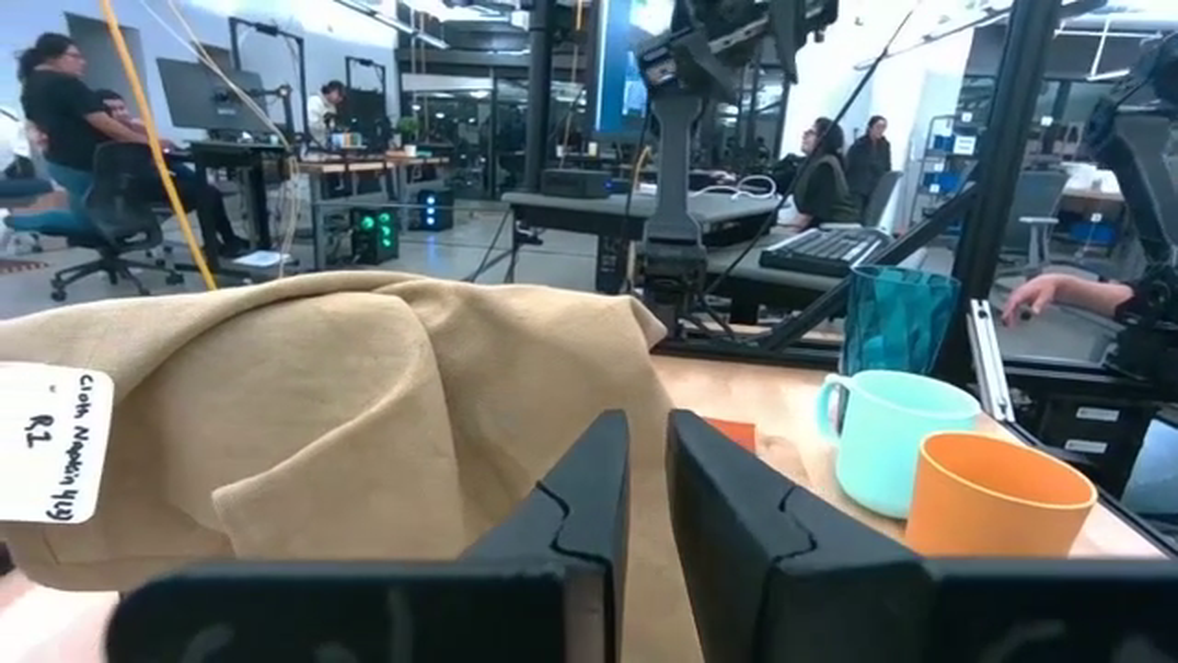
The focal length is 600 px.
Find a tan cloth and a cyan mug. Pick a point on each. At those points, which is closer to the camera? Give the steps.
Tan cloth: pixel (354, 406), depth ≈ 20.9 cm
Cyan mug: pixel (917, 415), depth ≈ 40.1 cm
Compare the depths: 20.9 < 40.1
Closer: tan cloth
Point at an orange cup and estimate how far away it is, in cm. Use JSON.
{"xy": [1004, 500], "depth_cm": 27.9}
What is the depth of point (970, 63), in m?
4.100
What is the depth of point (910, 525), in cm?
33.7
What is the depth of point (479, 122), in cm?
501.5
